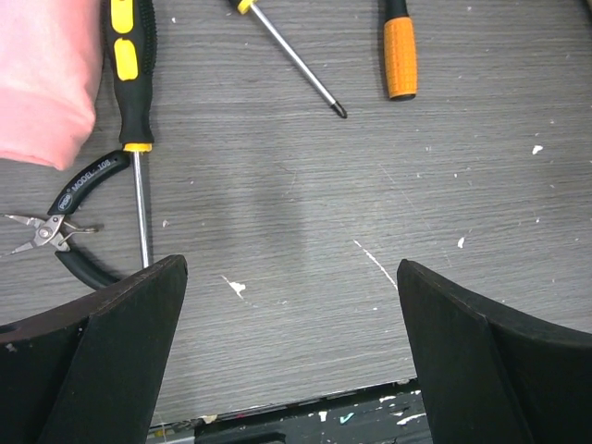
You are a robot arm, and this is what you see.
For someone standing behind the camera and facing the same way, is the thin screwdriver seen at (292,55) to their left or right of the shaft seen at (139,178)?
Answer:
Right
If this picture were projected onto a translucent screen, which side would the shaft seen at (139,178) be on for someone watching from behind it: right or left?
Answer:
Right
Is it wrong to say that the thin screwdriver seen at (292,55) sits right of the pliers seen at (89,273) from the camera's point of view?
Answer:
No
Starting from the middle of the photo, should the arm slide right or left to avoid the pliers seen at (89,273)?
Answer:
Right
